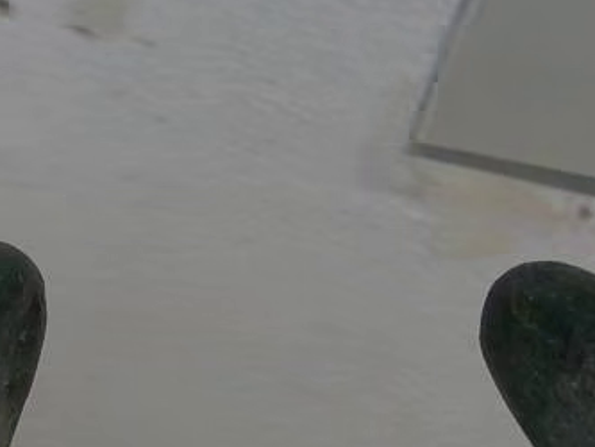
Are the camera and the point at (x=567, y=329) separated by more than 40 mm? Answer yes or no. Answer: Yes.
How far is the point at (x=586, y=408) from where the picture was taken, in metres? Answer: 0.083 m.
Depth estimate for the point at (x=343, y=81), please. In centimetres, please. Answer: 28.8 cm.
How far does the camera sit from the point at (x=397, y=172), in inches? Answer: 12.2 in.
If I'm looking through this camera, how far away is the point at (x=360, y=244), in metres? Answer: 0.323 m.
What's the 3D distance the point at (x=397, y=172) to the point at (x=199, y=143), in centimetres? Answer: 8.3 cm.
